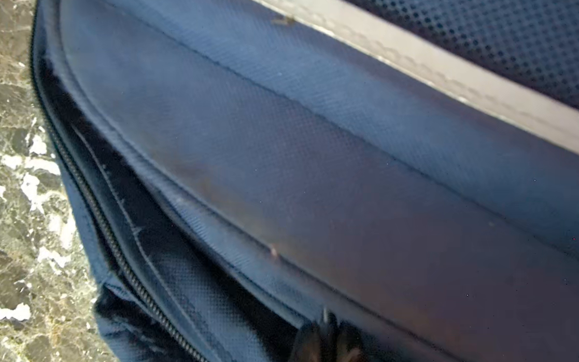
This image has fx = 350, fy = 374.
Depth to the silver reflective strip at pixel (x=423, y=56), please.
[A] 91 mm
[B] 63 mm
B
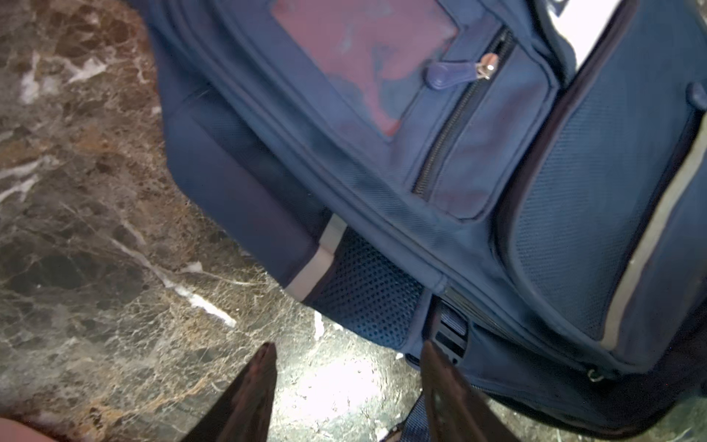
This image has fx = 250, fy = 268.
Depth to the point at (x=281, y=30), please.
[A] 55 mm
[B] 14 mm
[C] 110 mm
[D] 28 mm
C
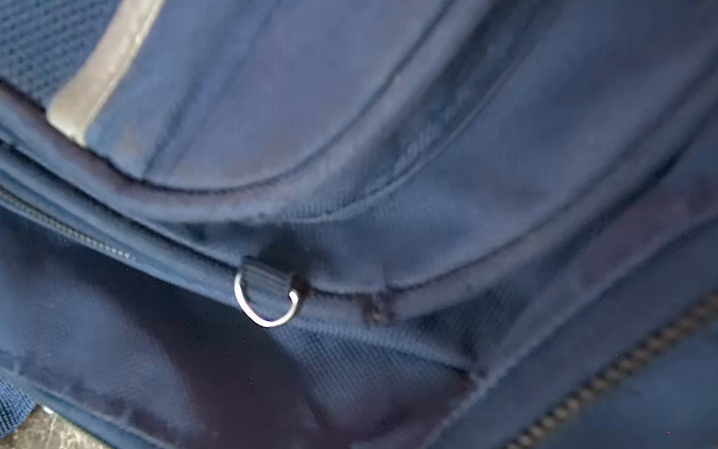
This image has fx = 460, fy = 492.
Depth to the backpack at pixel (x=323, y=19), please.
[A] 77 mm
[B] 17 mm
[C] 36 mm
A
